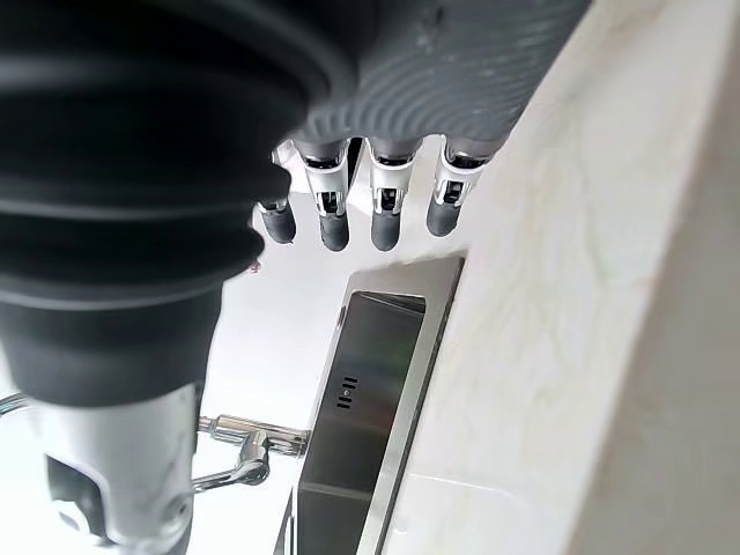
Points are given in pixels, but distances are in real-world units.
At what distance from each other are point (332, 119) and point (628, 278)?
88 mm

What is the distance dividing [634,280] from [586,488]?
2.21 inches

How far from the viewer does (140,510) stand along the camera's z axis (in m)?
0.07

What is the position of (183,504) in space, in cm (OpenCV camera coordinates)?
(-3.4, 4.2, 7.3)

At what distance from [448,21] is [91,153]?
61mm

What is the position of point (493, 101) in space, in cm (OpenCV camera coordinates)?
(3.0, -4.3, 8.0)

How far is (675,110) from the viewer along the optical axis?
9.6 cm

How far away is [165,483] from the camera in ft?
0.22

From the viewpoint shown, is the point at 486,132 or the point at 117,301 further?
the point at 486,132

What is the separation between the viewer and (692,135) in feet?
0.30

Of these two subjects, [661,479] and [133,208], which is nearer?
[133,208]

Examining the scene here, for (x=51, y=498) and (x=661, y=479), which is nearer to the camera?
(x=51, y=498)

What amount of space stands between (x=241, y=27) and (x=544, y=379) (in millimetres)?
117

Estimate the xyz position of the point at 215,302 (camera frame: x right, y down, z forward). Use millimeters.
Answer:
(-24, 1, 64)

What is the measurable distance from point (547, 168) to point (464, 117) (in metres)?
0.07

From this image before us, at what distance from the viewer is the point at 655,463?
0.307 feet

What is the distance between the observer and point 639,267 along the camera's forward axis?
9.6cm

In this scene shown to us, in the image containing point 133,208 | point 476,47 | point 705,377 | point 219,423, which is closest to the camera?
point 133,208

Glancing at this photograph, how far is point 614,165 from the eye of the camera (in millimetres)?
109

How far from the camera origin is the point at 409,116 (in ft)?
0.28

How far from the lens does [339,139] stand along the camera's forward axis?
98 millimetres

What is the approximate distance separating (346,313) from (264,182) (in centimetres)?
49.1

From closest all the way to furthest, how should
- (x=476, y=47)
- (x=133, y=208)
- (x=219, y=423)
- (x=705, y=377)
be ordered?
1. (x=133, y=208)
2. (x=476, y=47)
3. (x=705, y=377)
4. (x=219, y=423)
